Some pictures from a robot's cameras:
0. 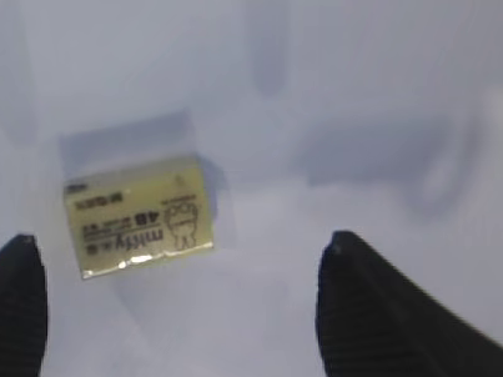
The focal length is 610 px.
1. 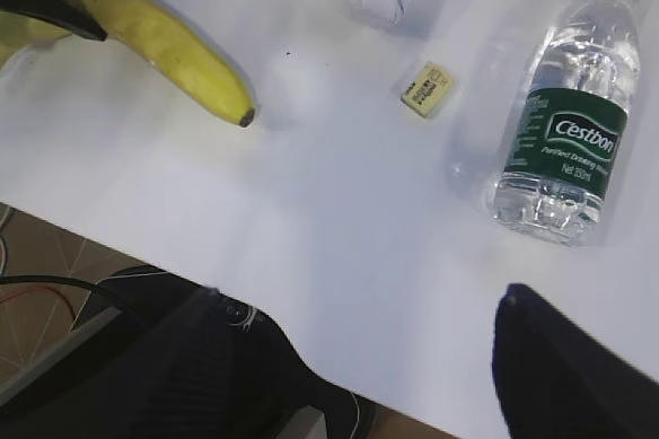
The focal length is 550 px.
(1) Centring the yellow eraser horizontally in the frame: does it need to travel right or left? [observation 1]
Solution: left
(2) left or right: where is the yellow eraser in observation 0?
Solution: left
